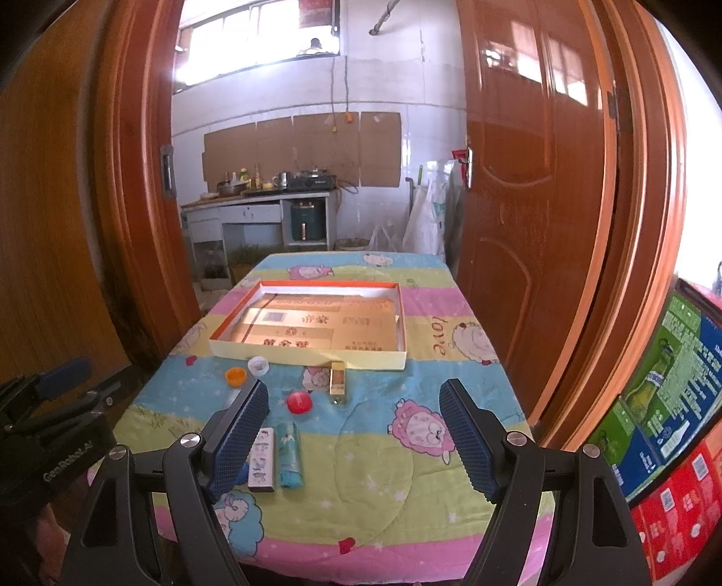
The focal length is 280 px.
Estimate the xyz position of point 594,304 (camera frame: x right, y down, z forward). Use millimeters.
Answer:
(530, -10, 451)

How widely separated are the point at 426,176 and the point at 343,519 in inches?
93.69

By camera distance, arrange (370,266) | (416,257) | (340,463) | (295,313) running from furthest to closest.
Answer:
(416,257), (370,266), (295,313), (340,463)

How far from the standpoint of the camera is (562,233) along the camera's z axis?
0.502 m

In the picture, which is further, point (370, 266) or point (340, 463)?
point (370, 266)

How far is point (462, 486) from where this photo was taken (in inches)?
8.57

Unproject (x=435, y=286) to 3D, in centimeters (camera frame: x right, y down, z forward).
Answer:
(18.2, -5.0, 62.3)

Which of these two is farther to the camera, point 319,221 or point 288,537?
point 319,221

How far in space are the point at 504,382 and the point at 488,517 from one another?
8.06 inches

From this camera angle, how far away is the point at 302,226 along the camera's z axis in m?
1.953

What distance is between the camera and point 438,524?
0.606 feet

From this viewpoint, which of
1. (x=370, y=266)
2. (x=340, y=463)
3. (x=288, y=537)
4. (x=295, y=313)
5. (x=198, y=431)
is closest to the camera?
(x=288, y=537)

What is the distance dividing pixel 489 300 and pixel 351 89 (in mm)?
2034

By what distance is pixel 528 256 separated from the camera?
0.667 m

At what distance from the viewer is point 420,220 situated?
1576 millimetres

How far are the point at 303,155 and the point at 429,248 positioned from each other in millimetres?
1351

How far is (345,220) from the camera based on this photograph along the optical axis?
7.396ft

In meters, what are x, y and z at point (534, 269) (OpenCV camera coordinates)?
(0.486, -0.107, 0.644)

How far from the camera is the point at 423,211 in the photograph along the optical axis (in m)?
1.538

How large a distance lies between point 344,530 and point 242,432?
0.183 metres

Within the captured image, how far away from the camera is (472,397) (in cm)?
32.4

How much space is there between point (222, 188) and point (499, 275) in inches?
77.99
